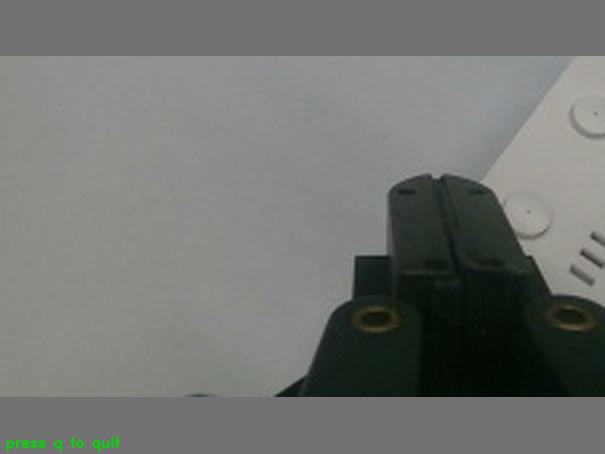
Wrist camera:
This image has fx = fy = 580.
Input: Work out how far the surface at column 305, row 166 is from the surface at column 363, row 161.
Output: 2.1 cm
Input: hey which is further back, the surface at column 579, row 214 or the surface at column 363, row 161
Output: the surface at column 363, row 161
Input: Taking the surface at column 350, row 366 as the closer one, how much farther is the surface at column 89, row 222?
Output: 14.0 cm
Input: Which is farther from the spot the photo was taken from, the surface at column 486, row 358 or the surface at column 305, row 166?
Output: the surface at column 305, row 166
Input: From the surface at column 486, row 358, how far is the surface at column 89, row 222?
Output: 16.0 cm
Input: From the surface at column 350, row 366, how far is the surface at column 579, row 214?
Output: 12.2 cm
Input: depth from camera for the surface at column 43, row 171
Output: 21.1 cm
